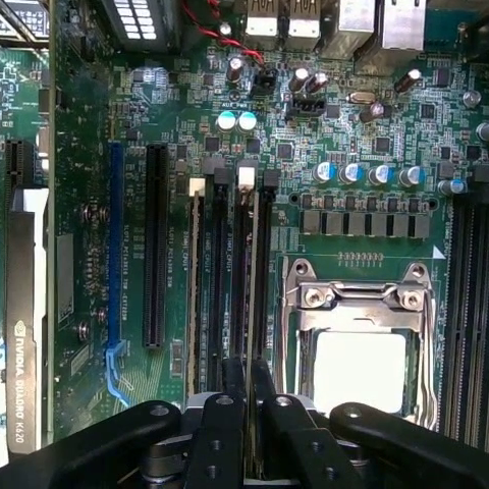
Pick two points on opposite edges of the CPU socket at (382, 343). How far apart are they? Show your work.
Actual size ≈ 6.7 cm
Edge pixels: (297, 341), (433, 345)
Size in the image = √((433 − 297)² + (345 − 341)²) = 136 px
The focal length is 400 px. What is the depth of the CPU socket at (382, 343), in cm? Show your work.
Distance = focal length × actual size ÷ size in the image = 400 × 6.7 ÷ 136 = 19.7 cm
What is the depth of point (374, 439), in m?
0.093
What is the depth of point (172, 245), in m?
0.185
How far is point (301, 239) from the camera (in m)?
0.187
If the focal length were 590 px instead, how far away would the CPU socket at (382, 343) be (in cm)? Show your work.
Distance = focal length × actual size ÷ size in the image = 590 × 6.7 ÷ 136 = 29.1 cm
